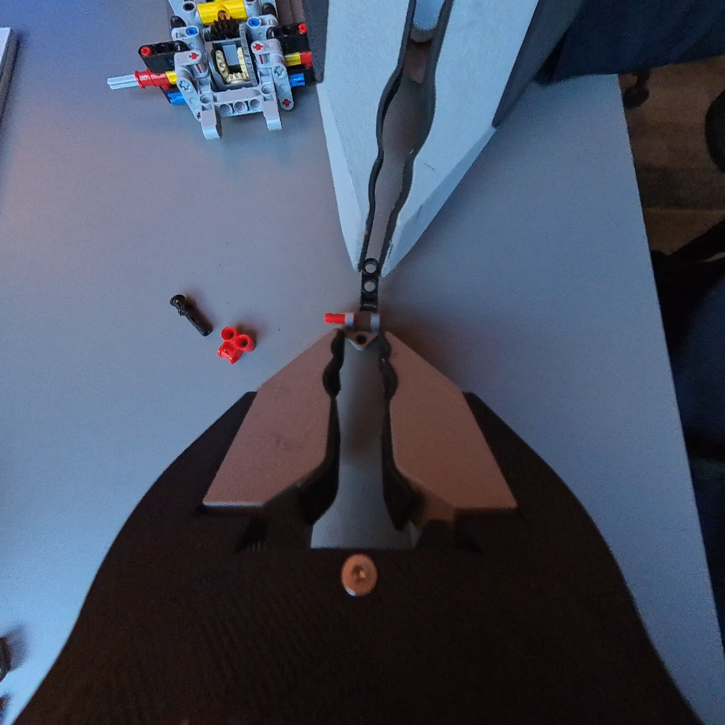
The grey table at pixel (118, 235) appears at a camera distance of 164 millimetres.
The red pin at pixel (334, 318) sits 144 millimetres from the camera.
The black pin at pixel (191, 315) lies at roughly 151 millimetres from the camera.
